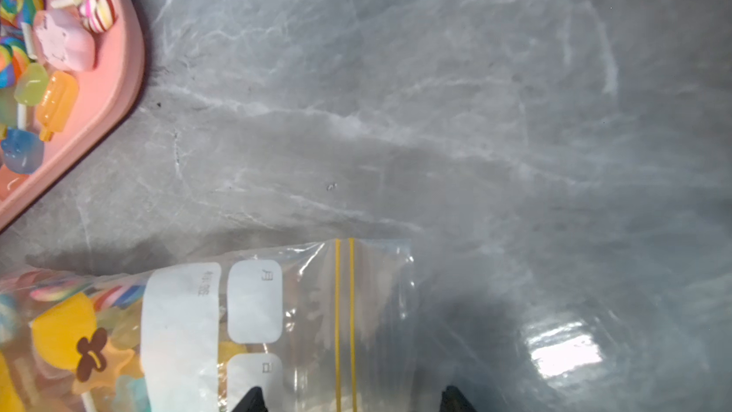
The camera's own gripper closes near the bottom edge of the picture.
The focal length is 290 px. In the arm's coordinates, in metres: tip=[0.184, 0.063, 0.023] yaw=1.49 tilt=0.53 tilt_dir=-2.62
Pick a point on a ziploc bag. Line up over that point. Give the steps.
Ziploc bag: at (123, 361)
Where the gripper would land: (368, 378)
Gap right in the image ≈ -0.083 m
Gap up in the image ≈ 0.007 m
Image right, in the arm's axes = (cos(yaw), sin(yaw)) = (cos(1.49), sin(1.49)) = (0.081, 0.997)
Image up, in the arm's axes = (-sin(yaw), cos(yaw)) = (-0.997, 0.081)
Move = gap right * image right + gap up * image up = -0.083 * (0.081, 0.997) + 0.007 * (-0.997, 0.081) = (-0.014, -0.082) m
New position = tip + move = (0.184, 0.063) + (-0.014, -0.082) = (0.170, -0.019) m
Length of the move = sqrt((-0.014)^2 + (-0.082)^2) = 0.083 m
Lined up before moving (within 0.02 m)? 0.083 >= 0.02, so no
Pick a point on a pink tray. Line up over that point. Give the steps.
Pink tray: at (91, 127)
Where the gripper would land: (368, 378)
Gap right in the image ≈ -0.131 m
Gap up in the image ≈ 0.095 m
Image right, in the arm's axes = (cos(yaw), sin(yaw)) = (cos(1.49), sin(1.49)) = (0.081, 0.997)
Image up, in the arm's axes = (-sin(yaw), cos(yaw)) = (-0.997, 0.081)
Move = gap right * image right + gap up * image up = -0.131 * (0.081, 0.997) + 0.095 * (-0.997, 0.081) = (-0.105, -0.123) m
New position = tip + move = (0.184, 0.063) + (-0.105, -0.123) = (0.079, -0.060) m
Length of the move = sqrt((-0.105)^2 + (-0.123)^2) = 0.162 m
Lined up before moving (within 0.02 m)? 0.162 >= 0.02, so no
